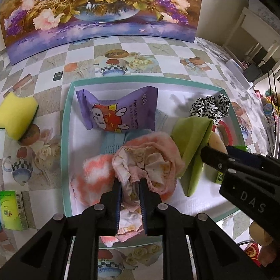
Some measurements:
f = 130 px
Question: Compute the norm of the vector from the blue mask seen at (114, 142) to the point at (99, 225).
A: 66 millimeters
B: 26 millimeters
C: 105 millimeters
D: 42 millimeters
Answer: C: 105 millimeters

Question: Looking at this photo, what's the depth of the folded green cloth seen at (191, 137)?
A: 300 millimeters
B: 71 millimeters
C: 146 millimeters
D: 35 millimeters
Answer: C: 146 millimeters

Question: Which one is farther, camera-wise: the blue mask seen at (114, 142) or the purple wipes packet seen at (116, 107)?
A: the purple wipes packet
B: the blue mask
Answer: B: the blue mask

Question: Find the depth of the point at (99, 225).
A: 114 millimeters
B: 60 millimeters
Answer: B: 60 millimeters

Question: So which is further, the point at (29, 89) or the point at (93, 222)?
A: the point at (93, 222)
B: the point at (29, 89)
Answer: B: the point at (29, 89)

Question: Please report the distance between the lens and the point at (128, 78).
A: 194 millimeters
B: 102 millimeters
C: 367 millimeters
D: 54 millimeters
Answer: A: 194 millimeters

